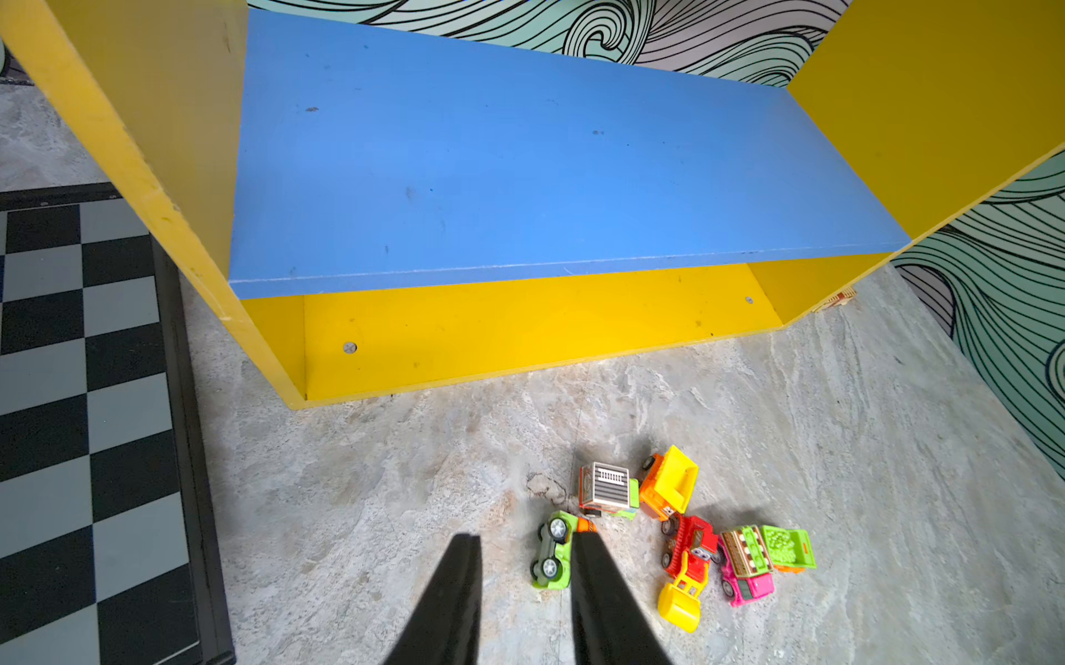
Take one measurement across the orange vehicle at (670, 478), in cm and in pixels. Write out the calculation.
Actual size: about 5.0 cm
Edge pixels: (645, 506), (689, 459)
Size in the image = sqrt((689 - 645)^2 + (506 - 459)^2) = 64 px
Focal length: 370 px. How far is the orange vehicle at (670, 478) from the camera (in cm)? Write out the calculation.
Distance from the camera = focal length * actual size / size in the image = 370 * 5.0 / 64 = 28.9 cm
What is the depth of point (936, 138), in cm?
29.7
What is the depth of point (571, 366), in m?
0.34
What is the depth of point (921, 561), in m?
0.34
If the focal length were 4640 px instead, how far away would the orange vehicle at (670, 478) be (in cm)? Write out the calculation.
Distance from the camera = focal length * actual size / size in the image = 4640 * 5.0 / 64 = 362.5 cm
